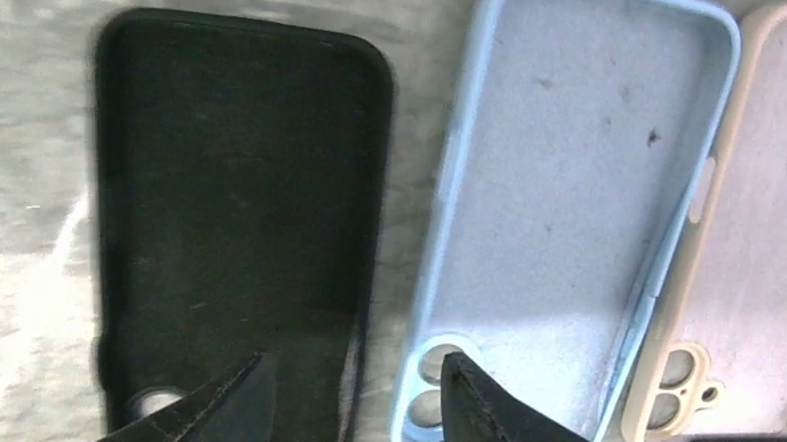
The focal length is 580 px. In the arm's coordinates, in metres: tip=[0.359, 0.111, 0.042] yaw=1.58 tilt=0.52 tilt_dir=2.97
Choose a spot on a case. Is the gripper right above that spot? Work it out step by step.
Case: at (603, 55)
Where the gripper would land: (353, 318)
Error right in the picture ≈ 0.071 m
Error up in the picture ≈ 0.074 m
Picture right, in the arm's axes = (cos(yaw), sin(yaw)) = (cos(1.58), sin(1.58)) = (-0.009, 1.000)
Picture up, in the arm's axes = (-sin(yaw), cos(yaw)) = (-1.000, -0.009)
Move = error right × picture right + error up × picture up = 0.071 × (-0.009, 1.000) + 0.074 × (-1.000, -0.009) = (-0.075, 0.070) m
New position = tip + move = (0.359, 0.111) + (-0.075, 0.070) = (0.284, 0.181) m
Length of the move = √((-0.075)² + 0.070²) = 0.103 m
Lined up (within 0.02 m)? 0.103 ≥ 0.02, so no
